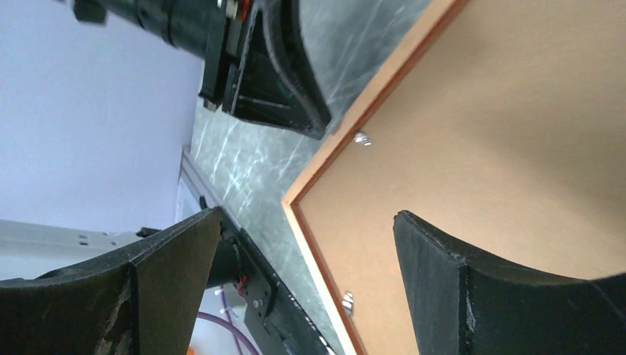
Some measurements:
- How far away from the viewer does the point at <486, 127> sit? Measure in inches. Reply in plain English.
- The point at <486, 127> sits about 7.8 inches away.
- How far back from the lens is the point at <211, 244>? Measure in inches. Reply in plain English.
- About 5.5 inches from the camera.
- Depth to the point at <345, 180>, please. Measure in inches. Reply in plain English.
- Estimated at 11.7 inches.
